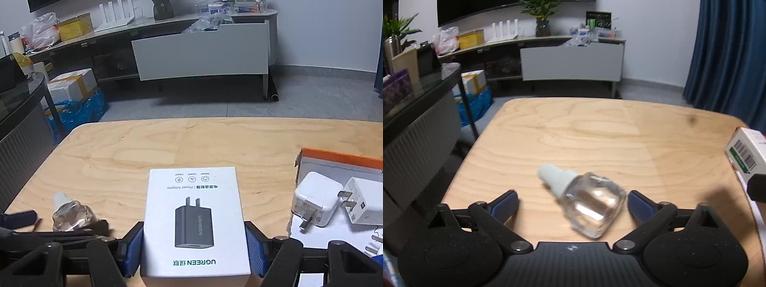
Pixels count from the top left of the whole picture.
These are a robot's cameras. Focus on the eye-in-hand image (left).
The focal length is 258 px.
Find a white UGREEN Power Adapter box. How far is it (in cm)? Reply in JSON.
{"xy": [194, 224], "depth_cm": 13.0}
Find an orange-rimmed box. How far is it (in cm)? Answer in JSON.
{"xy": [378, 161], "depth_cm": 21.0}
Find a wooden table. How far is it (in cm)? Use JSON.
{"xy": [191, 145], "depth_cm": 36.1}
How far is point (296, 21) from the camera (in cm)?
129.3
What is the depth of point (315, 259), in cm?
8.3
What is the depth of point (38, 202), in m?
0.31
